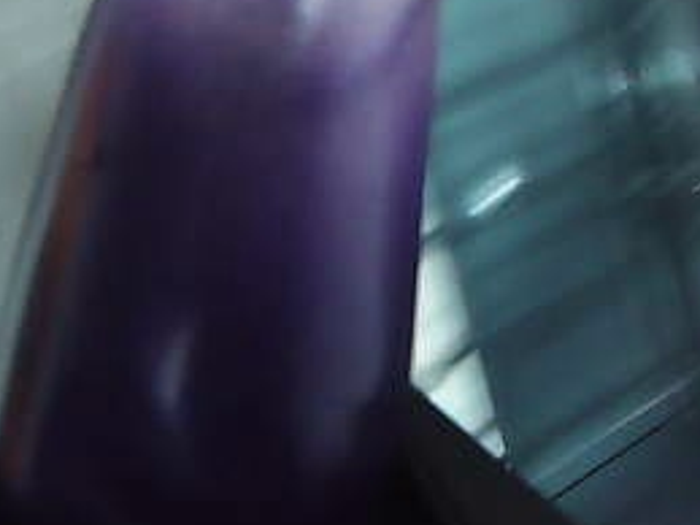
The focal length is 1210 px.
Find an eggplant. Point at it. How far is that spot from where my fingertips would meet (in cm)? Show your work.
Where the fingertips would meet: at (182, 421), depth ~ 12.3 cm
Eggplant: at (231, 271), depth ~ 8.6 cm
Ahead = object depth - fingertip depth = 8.6 - 12.3 = -3.7 cm
Right of the fingertips ~ 0.3 cm
Down from the fingertips ~ -2.0 cm
Distance = sqrt(ahead**2 + right**2 + down**2) = sqrt((-3.7)**2 + 0.3**2 + (-2.0)**2) = 4.2 cm
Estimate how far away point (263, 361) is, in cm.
8.5
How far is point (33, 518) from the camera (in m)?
0.09
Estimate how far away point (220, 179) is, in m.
0.09
